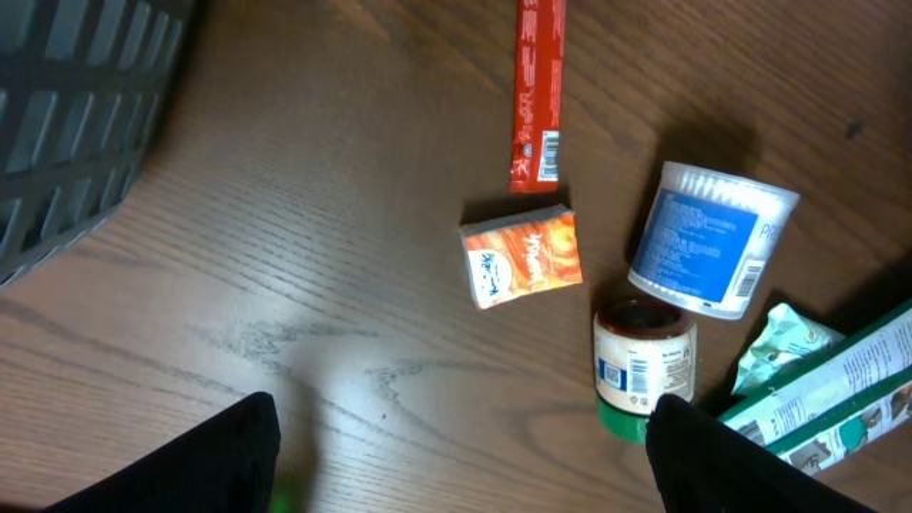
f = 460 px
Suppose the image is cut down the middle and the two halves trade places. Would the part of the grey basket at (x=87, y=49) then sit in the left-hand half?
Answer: no
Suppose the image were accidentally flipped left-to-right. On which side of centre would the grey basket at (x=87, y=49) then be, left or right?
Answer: right
